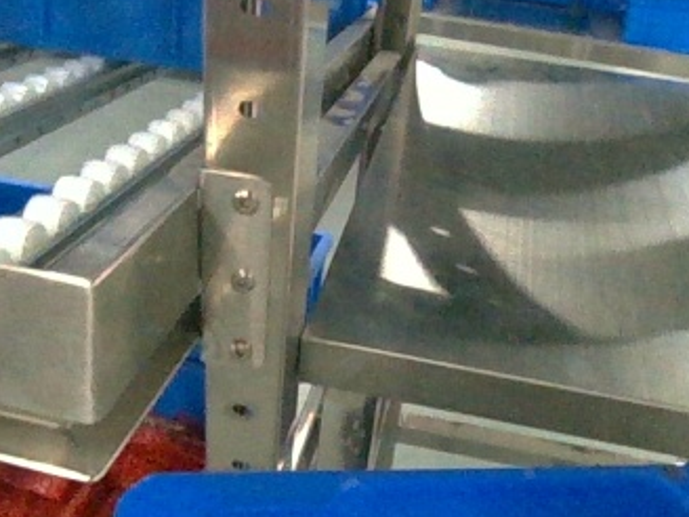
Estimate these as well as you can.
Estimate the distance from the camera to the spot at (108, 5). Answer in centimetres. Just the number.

79.1

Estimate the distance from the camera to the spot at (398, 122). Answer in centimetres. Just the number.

85.0

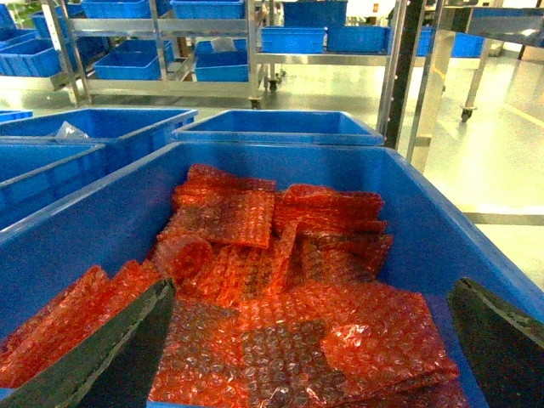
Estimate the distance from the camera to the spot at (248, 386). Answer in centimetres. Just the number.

21.5

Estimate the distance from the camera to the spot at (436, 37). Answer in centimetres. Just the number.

69.9

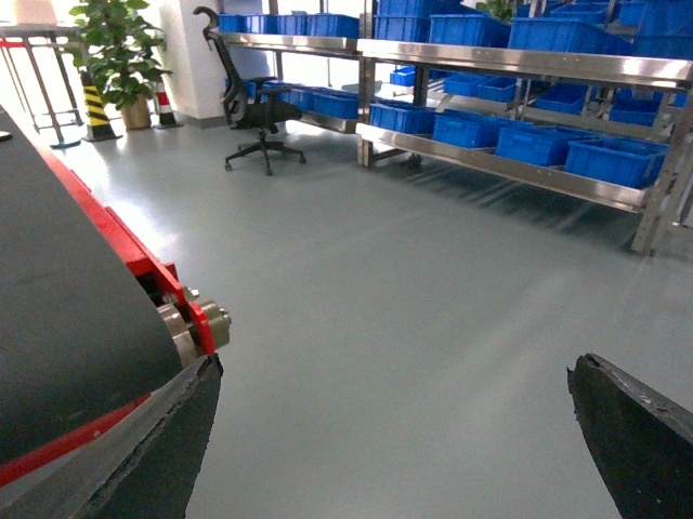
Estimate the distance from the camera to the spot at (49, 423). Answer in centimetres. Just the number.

40.0

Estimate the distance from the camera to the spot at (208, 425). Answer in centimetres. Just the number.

9.4

